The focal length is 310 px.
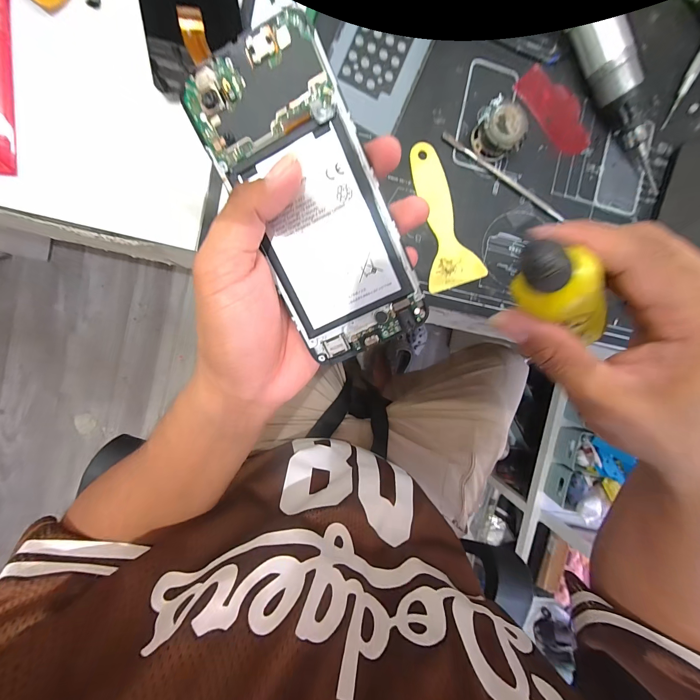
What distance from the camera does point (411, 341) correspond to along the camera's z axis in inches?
39.78

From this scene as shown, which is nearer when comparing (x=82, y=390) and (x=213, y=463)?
(x=213, y=463)

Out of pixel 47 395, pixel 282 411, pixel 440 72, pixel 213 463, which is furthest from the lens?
pixel 47 395

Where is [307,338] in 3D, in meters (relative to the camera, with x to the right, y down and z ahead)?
(-0.026, -0.007, 0.182)

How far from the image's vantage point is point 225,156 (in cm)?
15.8

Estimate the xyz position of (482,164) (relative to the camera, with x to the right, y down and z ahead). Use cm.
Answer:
(11.8, -16.4, 27.0)

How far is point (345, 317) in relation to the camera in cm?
17.5

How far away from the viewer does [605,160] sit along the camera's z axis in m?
0.283

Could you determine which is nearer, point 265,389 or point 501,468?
point 265,389

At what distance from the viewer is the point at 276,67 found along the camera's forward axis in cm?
14.6

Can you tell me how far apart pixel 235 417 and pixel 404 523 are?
0.219 metres

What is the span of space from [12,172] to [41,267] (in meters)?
0.971

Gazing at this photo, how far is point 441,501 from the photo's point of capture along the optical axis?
46.2 cm

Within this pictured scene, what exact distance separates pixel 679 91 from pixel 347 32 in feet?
1.013

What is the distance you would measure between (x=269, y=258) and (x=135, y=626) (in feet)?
0.701

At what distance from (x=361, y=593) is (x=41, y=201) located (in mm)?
385

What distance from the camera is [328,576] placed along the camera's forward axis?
20.1cm

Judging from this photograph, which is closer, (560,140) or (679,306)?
(679,306)

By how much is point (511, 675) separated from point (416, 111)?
0.398m

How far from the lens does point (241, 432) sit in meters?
0.198

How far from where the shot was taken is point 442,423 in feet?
1.603

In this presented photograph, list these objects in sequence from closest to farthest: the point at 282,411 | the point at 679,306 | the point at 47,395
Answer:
the point at 679,306 < the point at 282,411 < the point at 47,395

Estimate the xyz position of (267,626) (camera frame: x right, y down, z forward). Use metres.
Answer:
(-0.045, 0.148, 0.164)
